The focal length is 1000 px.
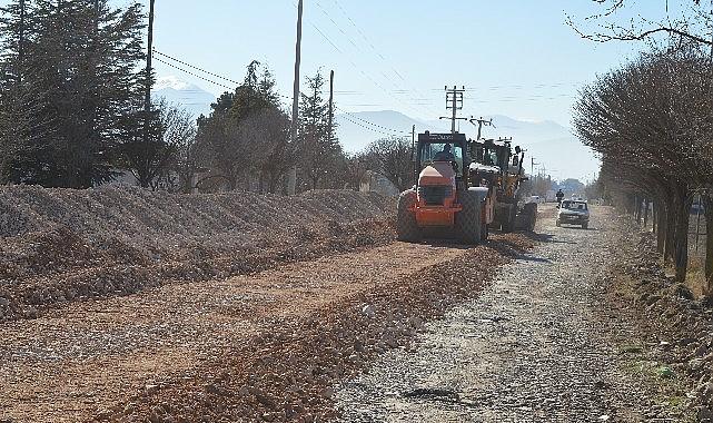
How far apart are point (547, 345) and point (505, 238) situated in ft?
72.0

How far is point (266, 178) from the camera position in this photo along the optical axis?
5191cm

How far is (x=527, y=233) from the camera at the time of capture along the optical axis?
41719 mm

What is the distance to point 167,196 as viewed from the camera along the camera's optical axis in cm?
2775

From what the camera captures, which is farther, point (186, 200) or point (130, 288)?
point (186, 200)

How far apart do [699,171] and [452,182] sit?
43.8 feet

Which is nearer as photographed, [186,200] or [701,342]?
[701,342]

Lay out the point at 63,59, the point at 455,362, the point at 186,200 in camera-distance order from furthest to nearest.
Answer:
1. the point at 63,59
2. the point at 186,200
3. the point at 455,362

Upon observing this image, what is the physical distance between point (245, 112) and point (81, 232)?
116 ft

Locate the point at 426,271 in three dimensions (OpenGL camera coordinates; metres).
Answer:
(1.43, -1.22, -20.45)

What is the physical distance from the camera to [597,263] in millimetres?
27953

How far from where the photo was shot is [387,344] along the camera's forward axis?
12.0 meters

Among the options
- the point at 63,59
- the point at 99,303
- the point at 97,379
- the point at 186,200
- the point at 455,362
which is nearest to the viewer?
the point at 97,379

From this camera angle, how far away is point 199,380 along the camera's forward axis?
898 centimetres

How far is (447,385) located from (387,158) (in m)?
58.8

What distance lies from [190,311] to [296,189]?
4772 centimetres

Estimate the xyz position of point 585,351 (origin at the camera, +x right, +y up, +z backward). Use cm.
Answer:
(287, -175, -1253)

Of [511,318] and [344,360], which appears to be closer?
[344,360]

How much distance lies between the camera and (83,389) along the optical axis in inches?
344

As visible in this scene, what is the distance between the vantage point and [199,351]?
1088 cm

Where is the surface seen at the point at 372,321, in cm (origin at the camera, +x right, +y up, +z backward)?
(21, -147, -1343)

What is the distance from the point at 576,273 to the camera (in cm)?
2409

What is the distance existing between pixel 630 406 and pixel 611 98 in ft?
56.1
